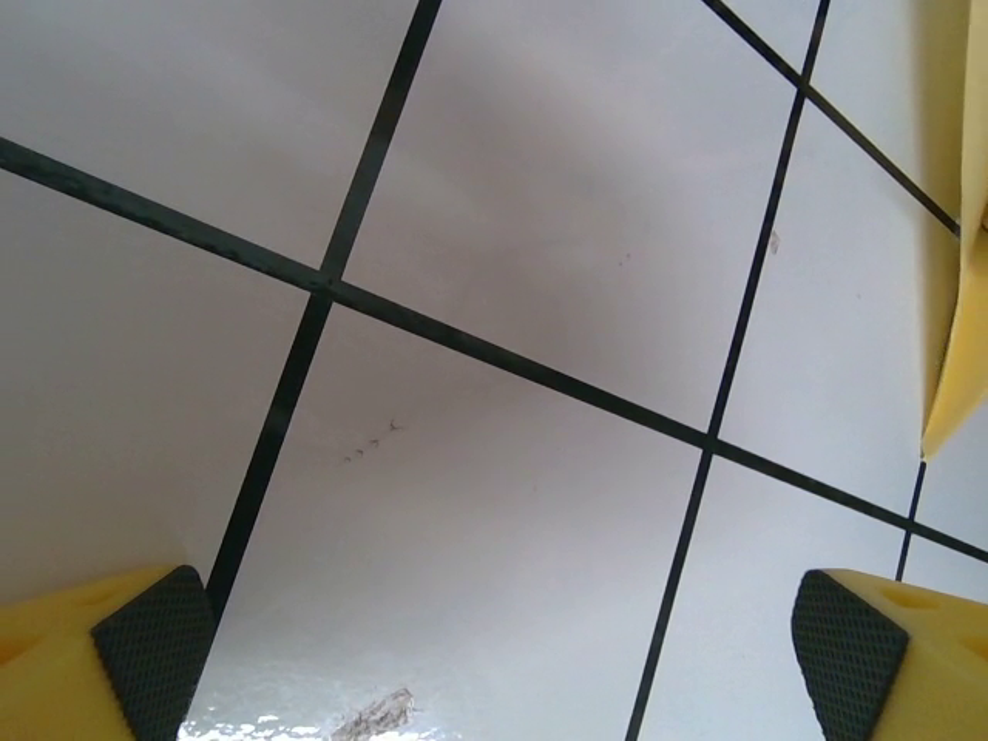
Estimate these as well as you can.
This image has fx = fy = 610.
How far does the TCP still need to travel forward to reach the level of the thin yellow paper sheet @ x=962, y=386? 0.111m.
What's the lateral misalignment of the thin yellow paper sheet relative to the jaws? Right 0.155m.
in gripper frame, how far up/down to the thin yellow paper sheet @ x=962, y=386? Down 0.021m.
